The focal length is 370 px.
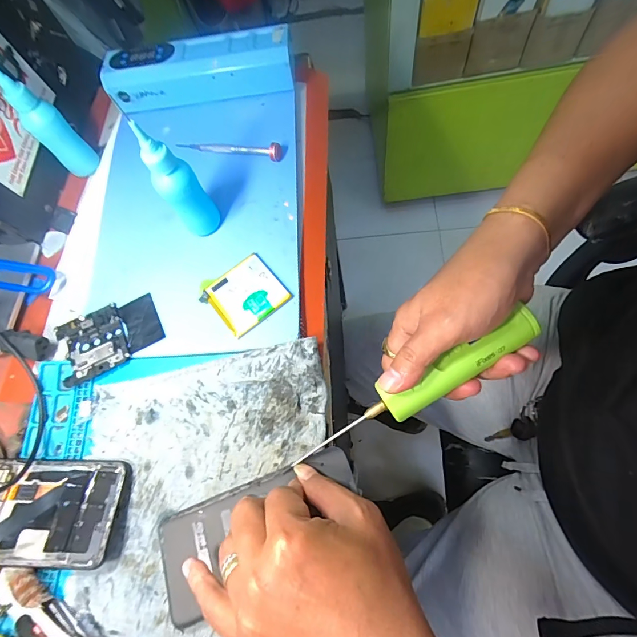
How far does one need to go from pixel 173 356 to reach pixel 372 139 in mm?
1372

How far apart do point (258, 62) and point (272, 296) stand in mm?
263

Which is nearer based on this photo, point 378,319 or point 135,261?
point 135,261

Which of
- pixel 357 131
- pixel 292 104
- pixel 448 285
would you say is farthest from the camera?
pixel 357 131

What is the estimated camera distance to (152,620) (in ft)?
0.865

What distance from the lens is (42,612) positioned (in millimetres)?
266

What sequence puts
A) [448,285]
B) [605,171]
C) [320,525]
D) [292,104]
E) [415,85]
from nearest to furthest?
1. [320,525]
2. [448,285]
3. [605,171]
4. [292,104]
5. [415,85]

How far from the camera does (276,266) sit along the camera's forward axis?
344 millimetres

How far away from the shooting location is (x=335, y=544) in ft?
0.655

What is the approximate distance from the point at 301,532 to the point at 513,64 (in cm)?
104.9

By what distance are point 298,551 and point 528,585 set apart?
36.8 cm

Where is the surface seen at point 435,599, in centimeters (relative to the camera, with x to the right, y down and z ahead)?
(13.8, 33.1, 43.2)

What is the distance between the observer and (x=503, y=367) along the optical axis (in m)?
0.256

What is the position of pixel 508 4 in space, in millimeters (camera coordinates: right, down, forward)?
(381, -631, 735)

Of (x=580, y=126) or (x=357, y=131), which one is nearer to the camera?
(x=580, y=126)

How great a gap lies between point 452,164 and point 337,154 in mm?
440

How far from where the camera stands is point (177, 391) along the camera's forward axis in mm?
315

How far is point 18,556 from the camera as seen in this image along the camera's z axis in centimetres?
26.9

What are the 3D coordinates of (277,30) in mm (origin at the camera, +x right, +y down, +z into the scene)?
(-43, -307, 390)

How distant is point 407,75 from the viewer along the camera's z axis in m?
0.855

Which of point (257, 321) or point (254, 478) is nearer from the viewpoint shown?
point (254, 478)

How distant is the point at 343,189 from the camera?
4.288ft

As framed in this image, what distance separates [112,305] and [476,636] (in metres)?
0.522
